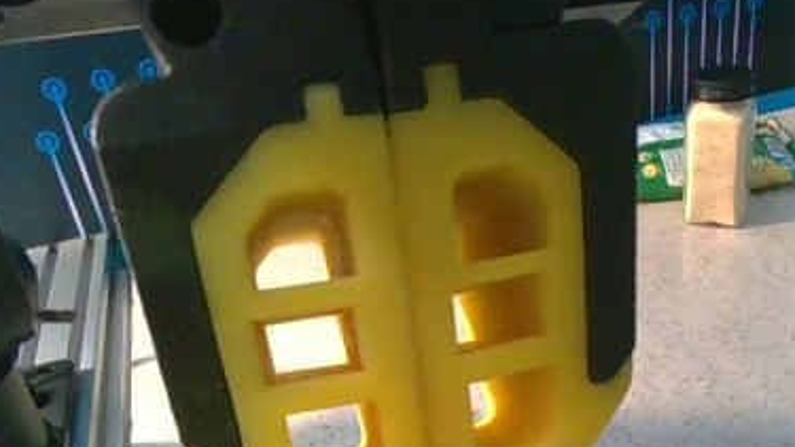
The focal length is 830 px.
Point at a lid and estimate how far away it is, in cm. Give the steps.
Location: (719, 83)
Edges: (692, 84), (755, 84)
Span in pixels = 755 - 692 = 63 px
Real span ≈ 4.1 cm
Distance = focal length × real span / span in pixels = 830 × 4.1 / 63 = 54.0 cm
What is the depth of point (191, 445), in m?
0.084
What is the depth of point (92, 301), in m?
0.604
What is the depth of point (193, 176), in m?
0.075
